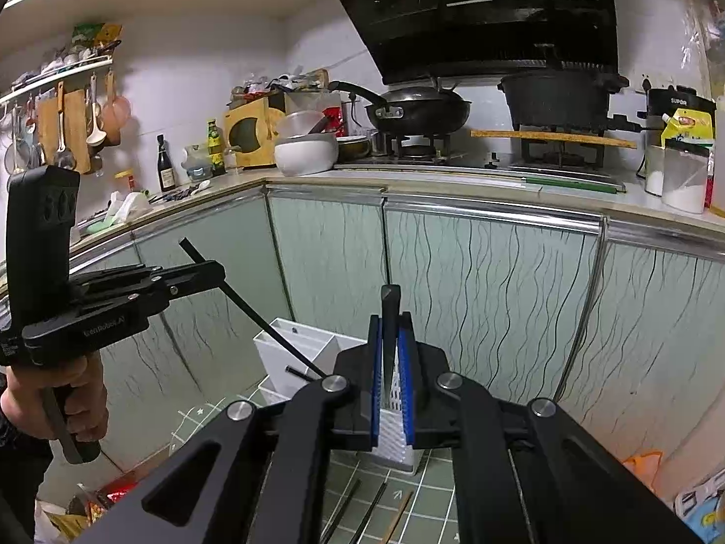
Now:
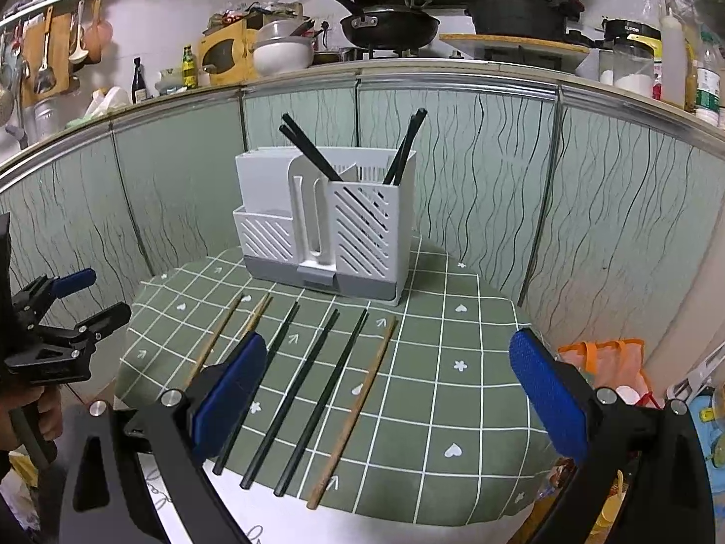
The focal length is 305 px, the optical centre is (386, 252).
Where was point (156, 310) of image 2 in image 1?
hidden
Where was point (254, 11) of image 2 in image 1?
[275, 88]
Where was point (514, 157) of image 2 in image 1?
[549, 293]
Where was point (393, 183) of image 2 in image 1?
hidden
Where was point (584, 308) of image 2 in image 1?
[608, 425]
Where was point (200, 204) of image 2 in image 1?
[232, 304]
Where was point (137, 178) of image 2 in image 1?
hidden
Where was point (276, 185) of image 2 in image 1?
hidden
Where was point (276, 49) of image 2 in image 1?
[298, 148]
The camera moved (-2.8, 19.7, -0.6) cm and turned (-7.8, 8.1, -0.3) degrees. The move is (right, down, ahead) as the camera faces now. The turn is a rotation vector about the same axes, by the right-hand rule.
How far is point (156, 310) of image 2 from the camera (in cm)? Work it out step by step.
In image 1: hidden, so can't triangulate
Depth ≈ 35.4 cm
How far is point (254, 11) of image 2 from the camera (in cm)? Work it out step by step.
In image 1: (275, 88)
Lens distortion: too large to triangulate
Depth ≈ 82.7 cm
